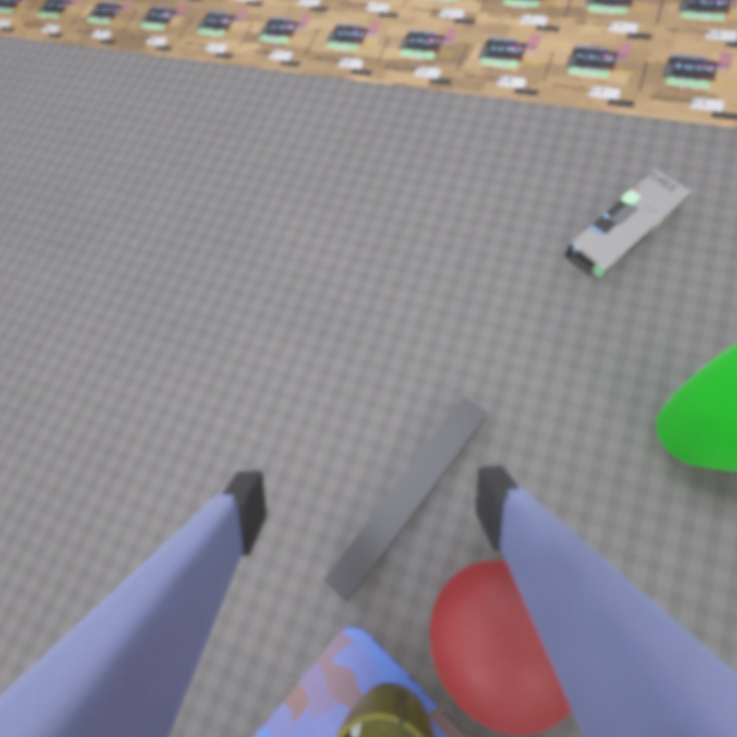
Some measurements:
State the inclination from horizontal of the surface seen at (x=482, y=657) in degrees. 24
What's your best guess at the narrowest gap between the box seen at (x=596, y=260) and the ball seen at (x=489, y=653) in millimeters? 182
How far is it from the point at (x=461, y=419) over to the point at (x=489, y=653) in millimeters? 114
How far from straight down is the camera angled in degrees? 22
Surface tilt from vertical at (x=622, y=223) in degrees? 90
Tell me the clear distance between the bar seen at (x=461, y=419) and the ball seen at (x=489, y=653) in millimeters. 35
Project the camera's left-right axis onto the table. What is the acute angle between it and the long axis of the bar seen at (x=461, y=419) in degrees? 51
